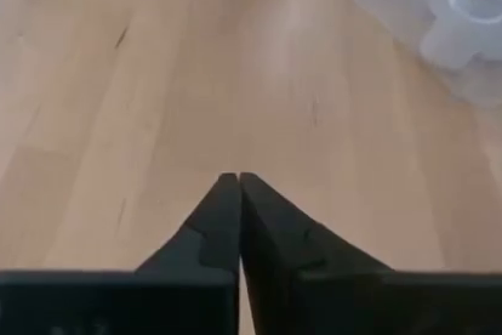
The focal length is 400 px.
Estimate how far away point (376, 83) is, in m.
0.32
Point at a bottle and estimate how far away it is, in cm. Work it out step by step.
Pixel: (467, 23)
Opposite edges: (448, 4), (493, 33)
Span in pixels = sqrt((493 - 448)^2 + (33 - 4)^2) = 54 px
Physical span: about 3.8 cm
Depth = focal length * physical span / span in pixels = 400 * 3.8 / 54 = 28.1 cm
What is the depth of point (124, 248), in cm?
23.4
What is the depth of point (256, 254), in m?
0.08
